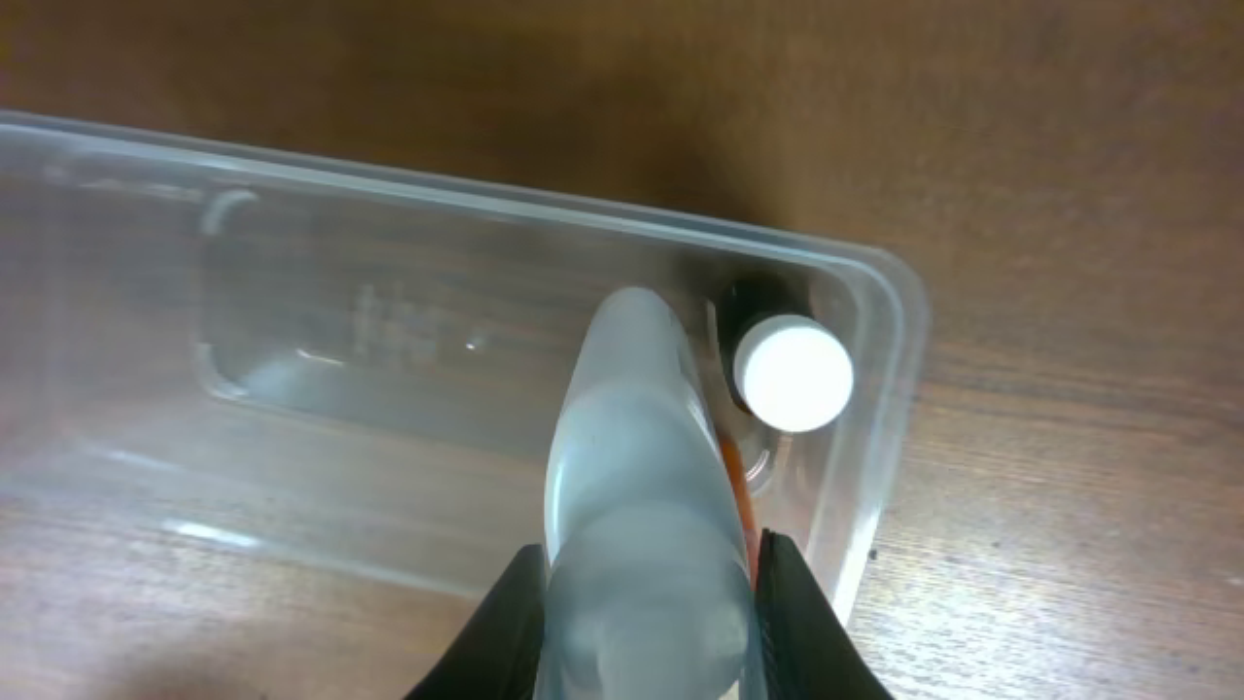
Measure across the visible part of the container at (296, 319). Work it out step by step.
Real span: about 20.6 cm
Opposite edges: (407, 585), (469, 181)
Span in the image = sqrt((469 - 407)^2 + (585 - 181)^2) = 409 px
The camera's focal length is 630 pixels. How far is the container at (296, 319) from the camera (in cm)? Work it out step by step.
Distance from the camera = focal length * real span / span in the image = 630 * 20.6 / 409 = 31.7 cm
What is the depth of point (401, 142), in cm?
28.7
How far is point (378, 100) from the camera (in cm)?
28.5
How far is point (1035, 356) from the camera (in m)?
0.27
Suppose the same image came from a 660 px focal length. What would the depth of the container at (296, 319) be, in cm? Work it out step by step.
Distance from the camera = focal length * real span / span in the image = 660 * 20.6 / 409 = 33.2 cm
